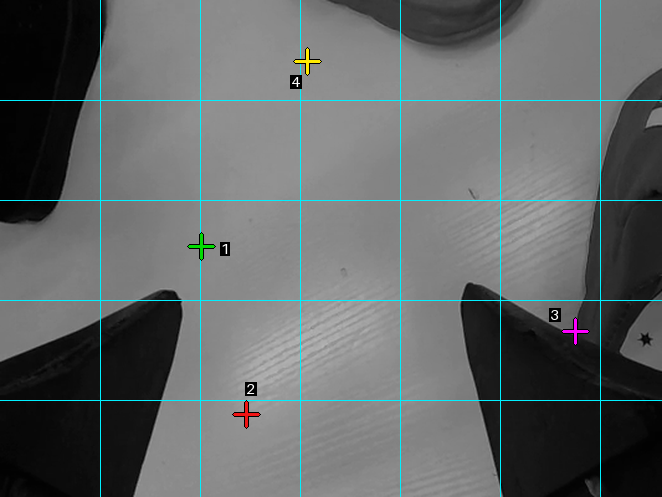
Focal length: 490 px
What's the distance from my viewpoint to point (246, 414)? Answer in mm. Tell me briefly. Seen from the camera, point (246, 414) lies at a depth of 318 mm.
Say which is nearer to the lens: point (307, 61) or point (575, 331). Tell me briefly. Between point (307, 61) and point (575, 331), the one that comes first in depth is point (575, 331).
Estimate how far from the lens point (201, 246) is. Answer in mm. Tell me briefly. The z-distance from the camera to point (201, 246) is 344 mm.
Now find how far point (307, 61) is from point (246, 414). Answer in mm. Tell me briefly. The distance of point (246, 414) from point (307, 61) is about 237 mm.
